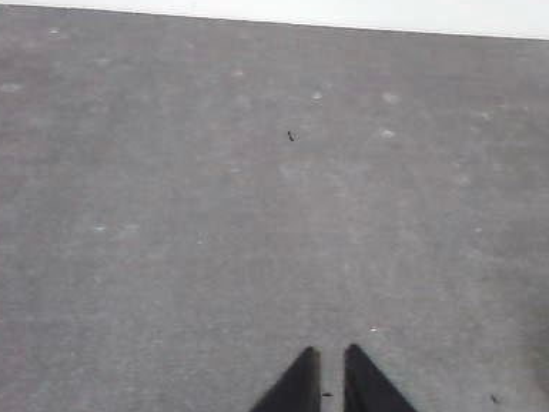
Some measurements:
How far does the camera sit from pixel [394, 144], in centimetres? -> It's roughly 47.5 centimetres from the lens.
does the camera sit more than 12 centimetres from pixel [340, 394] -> Yes.
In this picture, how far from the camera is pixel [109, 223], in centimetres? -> 36.9 centimetres, roughly.
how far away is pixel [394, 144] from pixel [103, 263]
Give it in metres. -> Estimated: 0.234 metres.
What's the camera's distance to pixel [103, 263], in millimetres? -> Depth: 338 millimetres.
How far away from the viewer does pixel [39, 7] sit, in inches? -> Maybe 26.9 inches.
